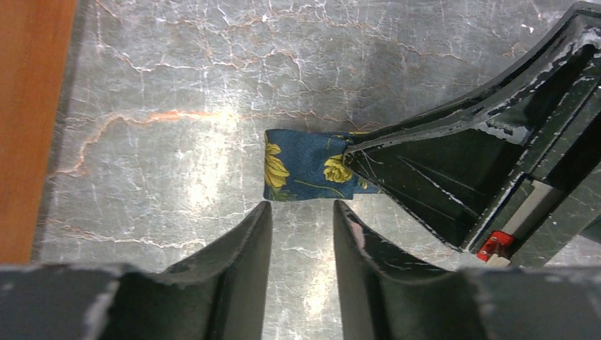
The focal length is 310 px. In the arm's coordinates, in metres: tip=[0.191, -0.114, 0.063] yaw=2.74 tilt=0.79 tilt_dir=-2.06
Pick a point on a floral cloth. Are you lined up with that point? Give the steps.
Floral cloth: at (307, 175)
Where the gripper would land if lowered vertically: (297, 199)
Offset right in the picture ≈ 0.006 m
Offset up in the picture ≈ 0.014 m
Picture right, in the arm's axes = (cos(yaw), sin(yaw)) = (cos(2.74), sin(2.74)) = (-0.920, 0.391)
Picture up, in the arm's axes = (-sin(yaw), cos(yaw)) = (-0.391, -0.920)
Move = offset right × picture right + offset up × picture up = 0.006 × (-0.920, 0.391) + 0.014 × (-0.391, -0.920) = (-0.011, -0.011) m
New position = tip + move = (0.191, -0.114) + (-0.011, -0.011) = (0.180, -0.125) m
Distance to move = √((-0.011)² + (-0.011)²) = 0.016 m
Lined up (within 0.02 m)? 0.016 < 0.02, so yes
